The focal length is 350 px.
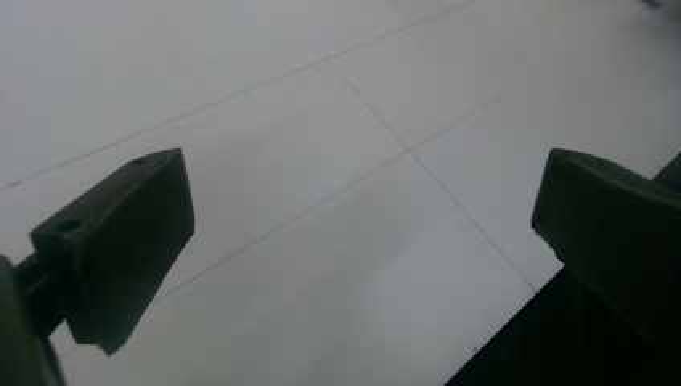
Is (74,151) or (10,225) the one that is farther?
(74,151)

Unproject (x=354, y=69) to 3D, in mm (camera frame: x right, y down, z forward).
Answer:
(10, -88, 250)

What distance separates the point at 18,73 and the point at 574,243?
289 millimetres

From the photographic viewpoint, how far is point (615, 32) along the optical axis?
320 mm

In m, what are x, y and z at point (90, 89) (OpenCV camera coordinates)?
(-0.151, -0.063, 0.209)

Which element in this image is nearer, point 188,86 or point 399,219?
point 399,219

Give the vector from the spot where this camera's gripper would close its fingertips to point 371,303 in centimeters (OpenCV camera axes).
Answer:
(1.1, 5.9, 6.6)

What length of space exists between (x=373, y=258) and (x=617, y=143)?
210 millimetres

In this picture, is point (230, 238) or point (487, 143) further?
point (487, 143)

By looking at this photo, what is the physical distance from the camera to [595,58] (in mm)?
298

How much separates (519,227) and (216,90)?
0.207 meters

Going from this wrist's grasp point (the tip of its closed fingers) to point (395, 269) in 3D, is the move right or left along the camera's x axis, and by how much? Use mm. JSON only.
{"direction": "right", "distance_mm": 24}

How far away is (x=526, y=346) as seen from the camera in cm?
17.4

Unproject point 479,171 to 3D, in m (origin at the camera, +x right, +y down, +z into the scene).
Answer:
(0.089, -0.014, 0.223)

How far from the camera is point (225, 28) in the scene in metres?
0.252

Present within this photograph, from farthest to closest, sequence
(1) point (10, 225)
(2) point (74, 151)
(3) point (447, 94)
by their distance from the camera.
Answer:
(3) point (447, 94) → (2) point (74, 151) → (1) point (10, 225)

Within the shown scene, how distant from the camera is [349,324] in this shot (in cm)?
16.7

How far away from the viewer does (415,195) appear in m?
0.208

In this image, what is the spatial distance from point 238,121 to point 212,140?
2.0 centimetres

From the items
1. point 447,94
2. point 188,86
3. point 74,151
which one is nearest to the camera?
point 74,151

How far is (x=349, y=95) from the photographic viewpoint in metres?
0.238

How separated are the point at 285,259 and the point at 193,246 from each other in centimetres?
4.6

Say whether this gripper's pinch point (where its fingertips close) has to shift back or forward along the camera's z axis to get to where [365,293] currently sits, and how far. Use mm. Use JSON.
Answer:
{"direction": "forward", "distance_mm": 68}

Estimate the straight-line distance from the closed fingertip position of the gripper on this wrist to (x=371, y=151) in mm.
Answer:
113

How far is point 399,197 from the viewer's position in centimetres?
20.5

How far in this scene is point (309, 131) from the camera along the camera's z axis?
0.219 meters

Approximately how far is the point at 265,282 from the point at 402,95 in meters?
0.156
